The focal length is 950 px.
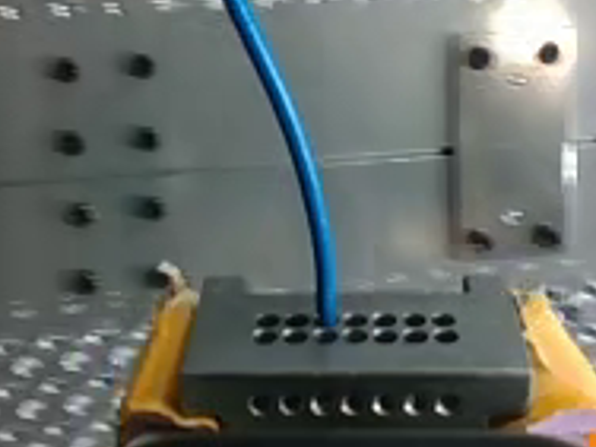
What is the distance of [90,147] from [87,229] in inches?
1.38

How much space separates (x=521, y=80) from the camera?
1.309ft

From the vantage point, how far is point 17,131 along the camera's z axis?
0.39 m

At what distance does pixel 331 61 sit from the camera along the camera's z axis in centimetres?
39.5

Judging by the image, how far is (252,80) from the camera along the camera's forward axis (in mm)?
395

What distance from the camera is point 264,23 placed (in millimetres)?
389

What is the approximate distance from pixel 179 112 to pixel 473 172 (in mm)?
128

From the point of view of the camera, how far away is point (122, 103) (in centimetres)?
39.3

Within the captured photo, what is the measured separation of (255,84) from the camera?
1.296 feet

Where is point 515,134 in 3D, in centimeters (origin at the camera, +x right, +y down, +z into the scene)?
(9.3, -3.8, 40.4)

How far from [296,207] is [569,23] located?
0.459 feet

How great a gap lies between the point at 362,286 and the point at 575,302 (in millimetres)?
98

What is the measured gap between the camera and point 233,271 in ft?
1.36

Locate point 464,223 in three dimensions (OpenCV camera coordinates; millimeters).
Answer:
(73, 0, 413)

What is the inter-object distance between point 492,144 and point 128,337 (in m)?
0.18

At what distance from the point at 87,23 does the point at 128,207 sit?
7.7cm

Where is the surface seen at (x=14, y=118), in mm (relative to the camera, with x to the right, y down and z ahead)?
(-115, -42, 391)

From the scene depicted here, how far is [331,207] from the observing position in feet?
1.35
